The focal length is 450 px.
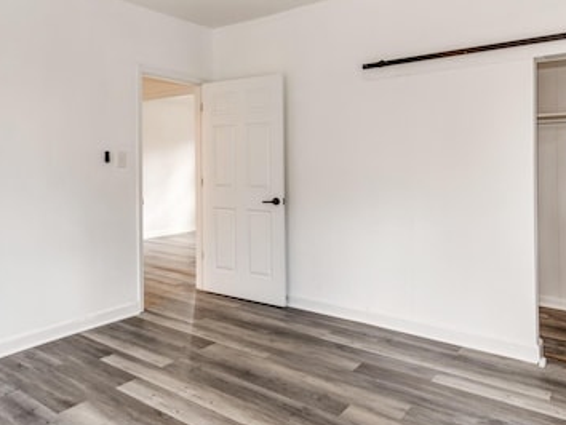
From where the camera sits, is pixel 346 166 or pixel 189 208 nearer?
pixel 346 166

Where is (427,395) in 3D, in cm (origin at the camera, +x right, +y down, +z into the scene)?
(83, 107, 287)

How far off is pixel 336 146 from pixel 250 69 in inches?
49.3

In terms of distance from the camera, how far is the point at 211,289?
4.79m

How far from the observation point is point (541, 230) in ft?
15.2

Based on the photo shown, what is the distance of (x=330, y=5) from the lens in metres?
4.03

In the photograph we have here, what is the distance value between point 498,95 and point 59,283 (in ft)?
11.7

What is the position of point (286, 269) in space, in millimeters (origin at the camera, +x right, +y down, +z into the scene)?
(9, 539, 4458)

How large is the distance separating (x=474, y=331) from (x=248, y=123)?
259 cm

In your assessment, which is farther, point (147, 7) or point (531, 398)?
point (147, 7)

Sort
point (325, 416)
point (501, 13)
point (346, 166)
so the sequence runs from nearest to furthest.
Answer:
point (325, 416), point (501, 13), point (346, 166)

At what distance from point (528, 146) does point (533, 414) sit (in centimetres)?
170

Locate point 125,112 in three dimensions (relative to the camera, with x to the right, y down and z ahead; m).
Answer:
(-1.40, -0.89, 3.82)

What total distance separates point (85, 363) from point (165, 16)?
3149 millimetres

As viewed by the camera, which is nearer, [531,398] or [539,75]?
[531,398]

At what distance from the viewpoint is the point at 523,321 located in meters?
3.43

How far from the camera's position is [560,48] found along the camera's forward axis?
3.17 m

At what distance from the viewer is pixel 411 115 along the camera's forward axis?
3.76m

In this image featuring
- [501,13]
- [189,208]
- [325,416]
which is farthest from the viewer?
[189,208]

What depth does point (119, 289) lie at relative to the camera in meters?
3.89

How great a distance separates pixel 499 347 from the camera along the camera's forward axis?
351cm

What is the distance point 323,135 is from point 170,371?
2.42 m

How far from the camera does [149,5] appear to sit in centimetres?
390
